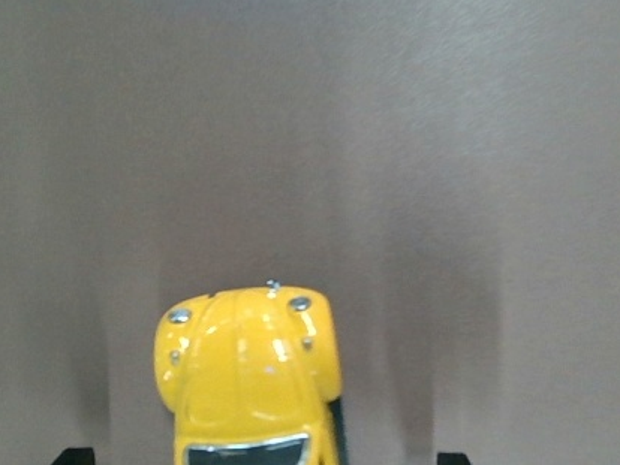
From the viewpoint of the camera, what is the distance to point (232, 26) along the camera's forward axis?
6.41 inches

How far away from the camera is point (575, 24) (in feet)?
0.525

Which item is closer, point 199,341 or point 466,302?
point 199,341

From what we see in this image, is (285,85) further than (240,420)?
Yes

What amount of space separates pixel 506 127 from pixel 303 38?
0.202 feet

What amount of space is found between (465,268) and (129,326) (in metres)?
0.096

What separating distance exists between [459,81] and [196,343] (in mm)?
99

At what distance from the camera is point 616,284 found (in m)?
0.159

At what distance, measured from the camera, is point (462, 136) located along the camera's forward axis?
0.161m

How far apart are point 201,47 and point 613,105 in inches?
4.52

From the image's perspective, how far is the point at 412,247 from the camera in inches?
6.34

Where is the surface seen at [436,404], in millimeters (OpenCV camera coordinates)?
(35, 48, 160)

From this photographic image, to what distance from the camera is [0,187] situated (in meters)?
0.165

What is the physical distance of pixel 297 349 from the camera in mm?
135

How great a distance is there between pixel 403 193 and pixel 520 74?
1.80 inches

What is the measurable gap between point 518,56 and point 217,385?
118 mm

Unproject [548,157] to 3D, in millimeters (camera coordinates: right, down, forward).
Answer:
(66, -21, 160)

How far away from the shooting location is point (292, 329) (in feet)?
0.447

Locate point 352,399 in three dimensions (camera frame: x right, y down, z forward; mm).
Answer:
(12, 47, 161)

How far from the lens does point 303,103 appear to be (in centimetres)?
16.2
